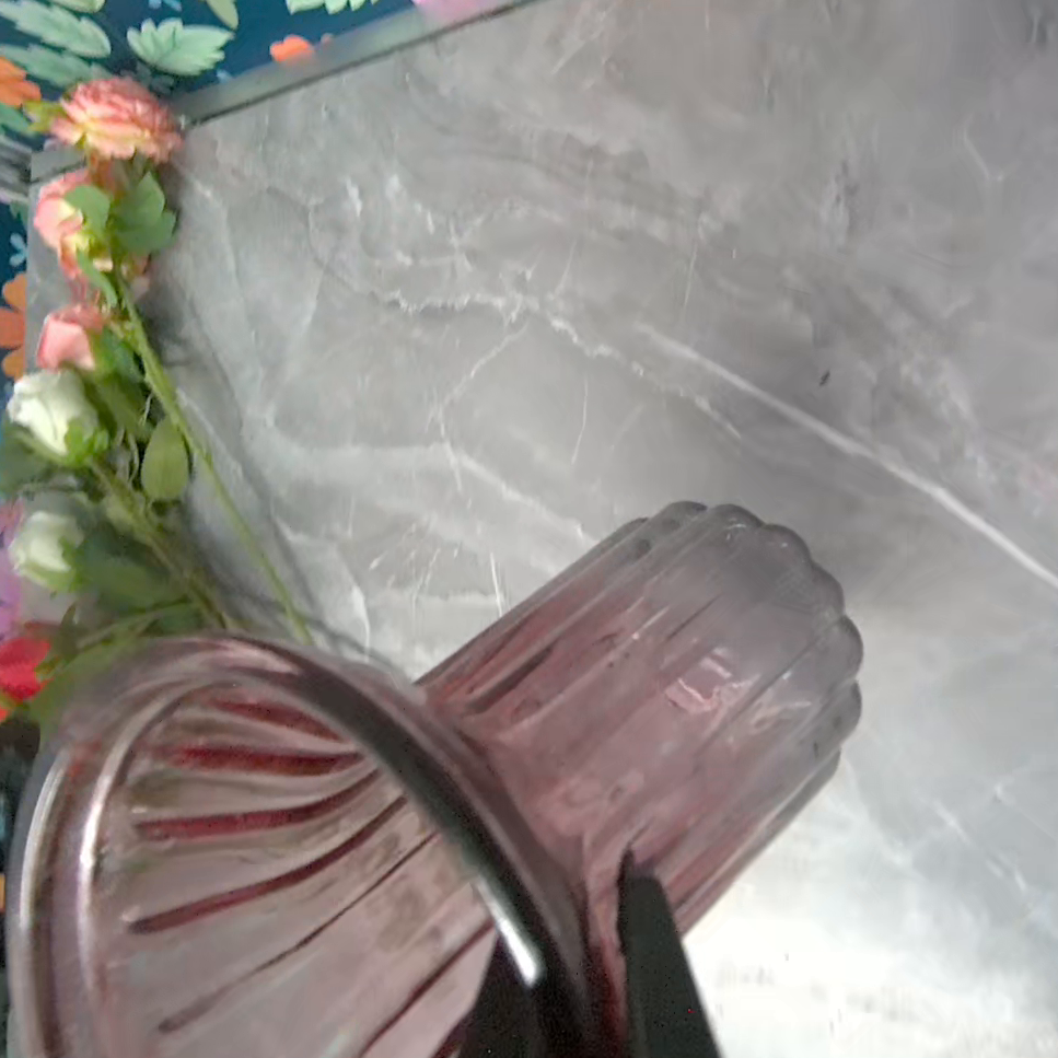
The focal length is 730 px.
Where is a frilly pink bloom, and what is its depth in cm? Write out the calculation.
Location: (118, 124)
Opposite edges: (106, 158), (137, 83)
Size in the image = √((137 − 106)² + (158 − 83)²) = 81 px
Physical size ≈ 5.4 cm
Depth = focal length × physical size ÷ size in the image = 730 × 5.4 ÷ 81 = 48.7 cm
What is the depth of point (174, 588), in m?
0.511
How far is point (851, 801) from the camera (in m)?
0.318
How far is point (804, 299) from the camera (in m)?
0.335
